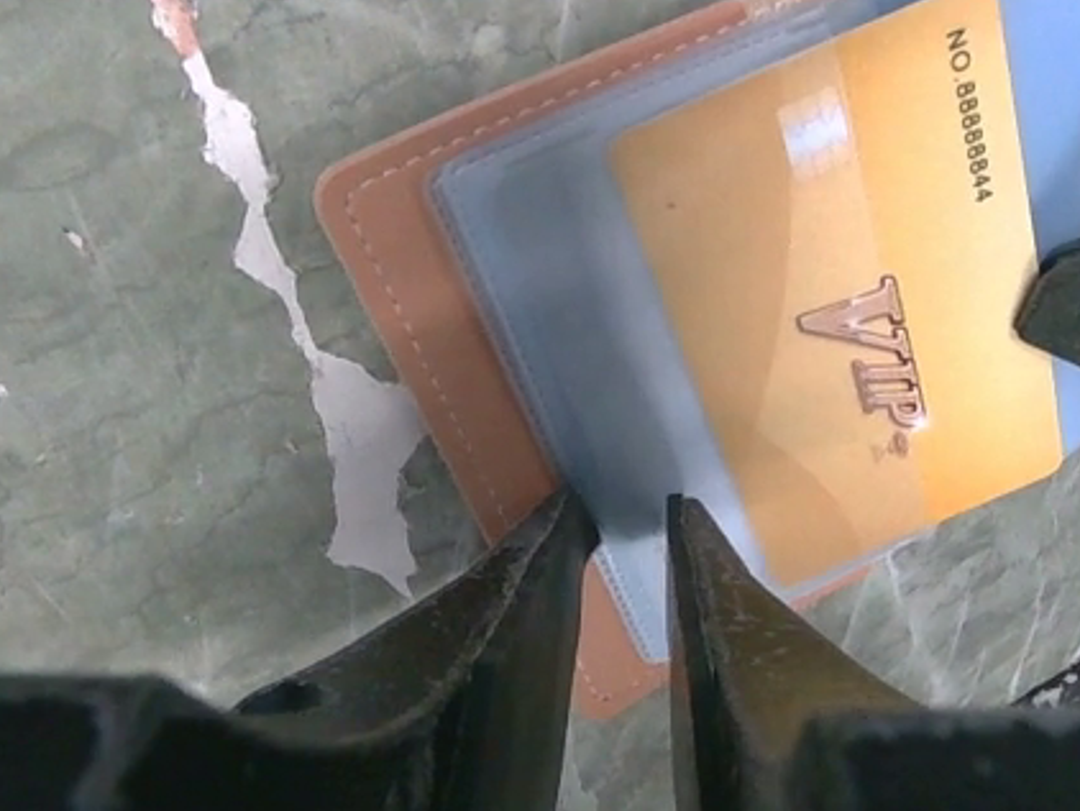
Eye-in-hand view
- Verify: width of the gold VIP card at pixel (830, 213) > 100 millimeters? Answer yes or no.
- no
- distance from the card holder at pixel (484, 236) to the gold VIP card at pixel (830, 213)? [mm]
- Just about 46 millimeters.
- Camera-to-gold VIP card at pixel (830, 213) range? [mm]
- Approximately 136 millimeters.
